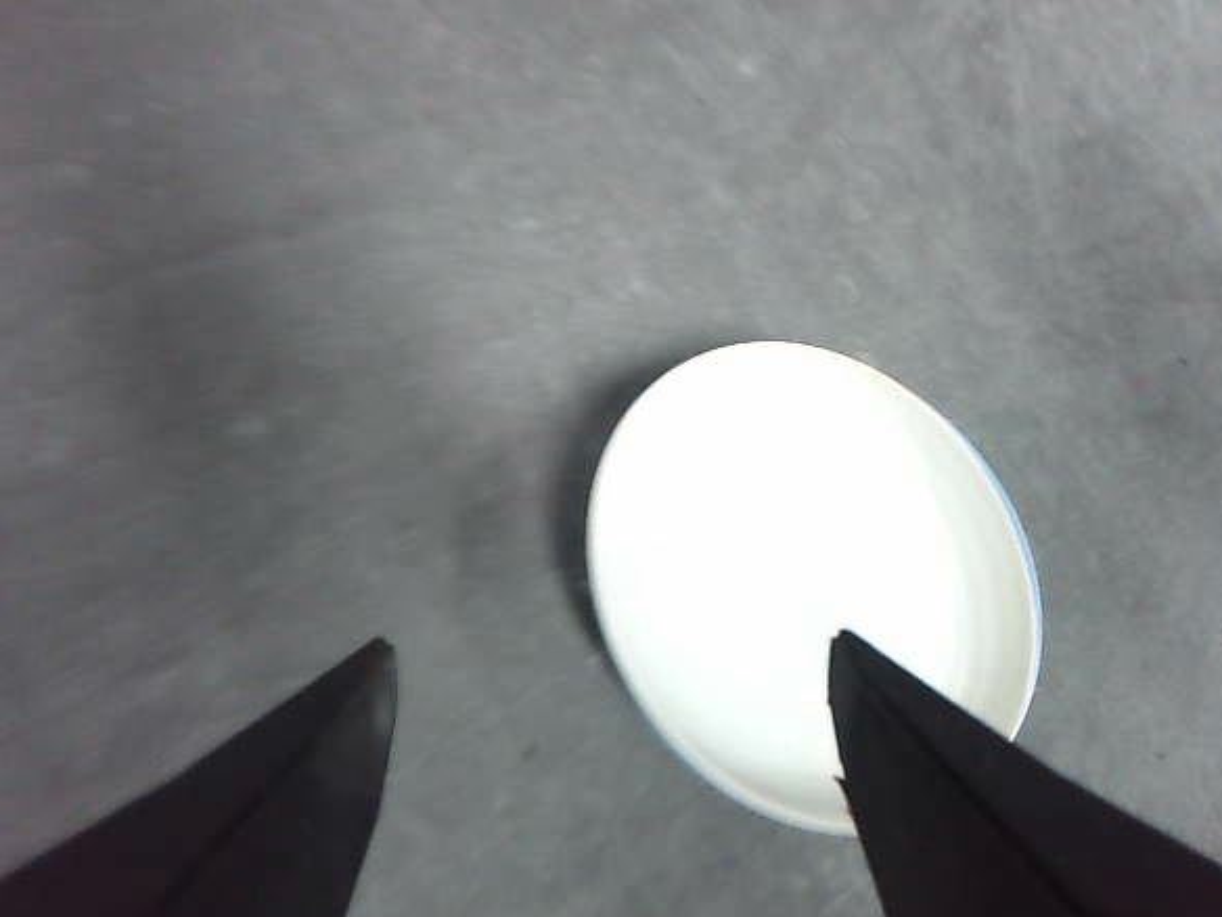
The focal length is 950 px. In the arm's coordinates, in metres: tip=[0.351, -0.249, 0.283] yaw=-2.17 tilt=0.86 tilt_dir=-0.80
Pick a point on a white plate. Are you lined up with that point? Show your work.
White plate: at (810, 562)
Where the gripper would land if it went straight down: (468, 835)
Offset right in the image ≈ 0.142 m
Offset up in the image ≈ 0.111 m
Image right, in the arm's axes = (cos(yaw), sin(yaw)) = (cos(-2.17), sin(-2.17)) = (-0.564, -0.826)
Image up, in the arm's axes = (-sin(yaw), cos(yaw)) = (0.826, -0.564)
Move = offset right × image right + offset up × image up = 0.142 × (-0.564, -0.826) + 0.111 × (0.826, -0.564) = (0.012, -0.180) m
Goal = tip + move = (0.351, -0.249) + (0.012, -0.180) = (0.363, -0.429) m
Distance to move = √(0.012² + (-0.180)²) = 0.180 m
Lined up (within 0.02 m)? 0.180 ≥ 0.02, so no
